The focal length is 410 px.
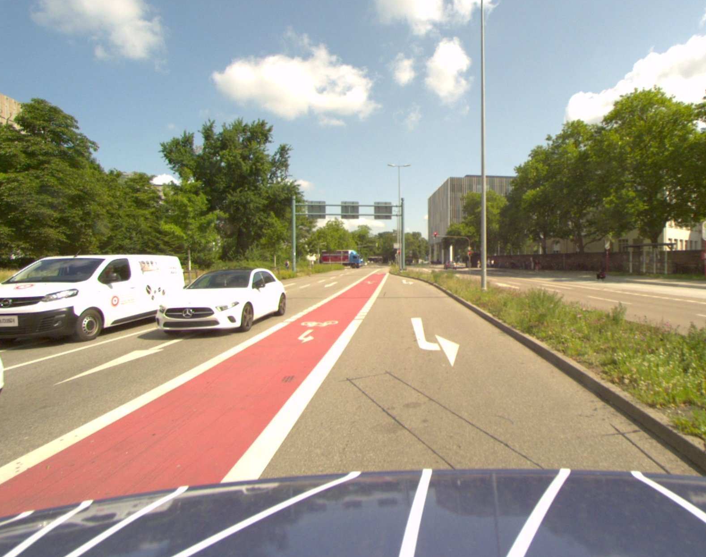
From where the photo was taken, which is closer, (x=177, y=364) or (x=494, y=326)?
(x=177, y=364)

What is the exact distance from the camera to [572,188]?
38503 mm

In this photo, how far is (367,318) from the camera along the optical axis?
11.7 metres

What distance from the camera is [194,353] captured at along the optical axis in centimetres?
850

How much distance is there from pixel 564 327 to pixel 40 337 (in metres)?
9.90

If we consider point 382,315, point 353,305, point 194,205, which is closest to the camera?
point 382,315

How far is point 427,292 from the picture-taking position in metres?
19.0

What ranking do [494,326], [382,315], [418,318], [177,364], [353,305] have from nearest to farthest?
1. [177,364]
2. [494,326]
3. [418,318]
4. [382,315]
5. [353,305]

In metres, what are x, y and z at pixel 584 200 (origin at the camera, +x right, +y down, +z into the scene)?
(25.41, -8.55, 40.45)

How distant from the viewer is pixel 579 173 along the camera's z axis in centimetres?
4036

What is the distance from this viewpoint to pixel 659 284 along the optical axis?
2116 cm

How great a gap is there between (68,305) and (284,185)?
43.4 m

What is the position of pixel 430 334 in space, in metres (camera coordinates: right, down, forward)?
(1.77, 1.23, 8.83)

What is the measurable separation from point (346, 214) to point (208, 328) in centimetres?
3300

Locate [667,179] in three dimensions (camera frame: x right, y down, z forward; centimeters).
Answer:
(2687, -844, 3011)

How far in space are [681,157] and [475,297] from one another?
85.8 feet

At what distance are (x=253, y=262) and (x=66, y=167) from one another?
21.6 metres

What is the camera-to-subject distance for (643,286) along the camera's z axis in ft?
68.8

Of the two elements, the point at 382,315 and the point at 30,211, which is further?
the point at 30,211

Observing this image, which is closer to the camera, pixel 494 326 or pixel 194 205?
pixel 494 326

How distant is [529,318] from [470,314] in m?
2.96

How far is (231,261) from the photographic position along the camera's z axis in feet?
153

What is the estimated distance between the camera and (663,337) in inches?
229
